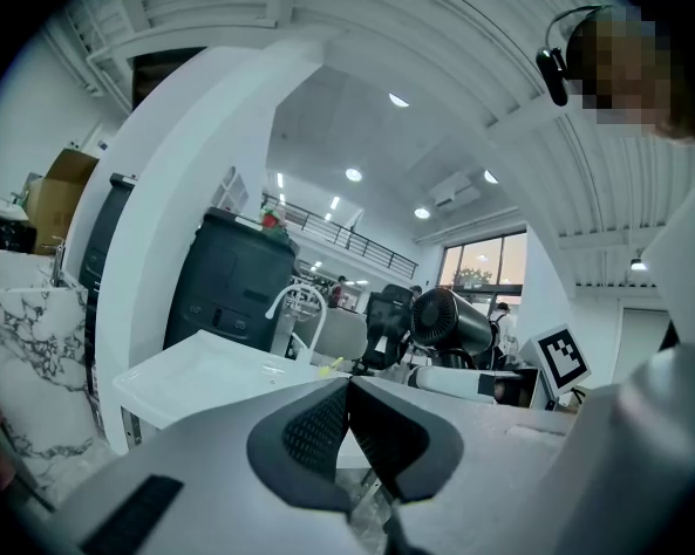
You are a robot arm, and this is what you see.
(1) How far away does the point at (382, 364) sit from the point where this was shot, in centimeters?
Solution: Along the camera's viewing axis, the point at (382, 364) is 167.2cm out.
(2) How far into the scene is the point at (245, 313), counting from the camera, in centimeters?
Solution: The depth of the point at (245, 313) is 78.2cm.
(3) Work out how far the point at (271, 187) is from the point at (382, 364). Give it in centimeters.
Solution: A straight line from the point at (271, 187) to the point at (382, 364) would be 652.9cm long.
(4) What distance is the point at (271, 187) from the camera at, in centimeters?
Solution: The distance between the lens and the point at (271, 187) is 570.8cm.
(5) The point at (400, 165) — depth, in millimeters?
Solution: The camera is separated from the point at (400, 165) by 4637mm.
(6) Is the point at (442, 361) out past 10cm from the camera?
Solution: Yes.
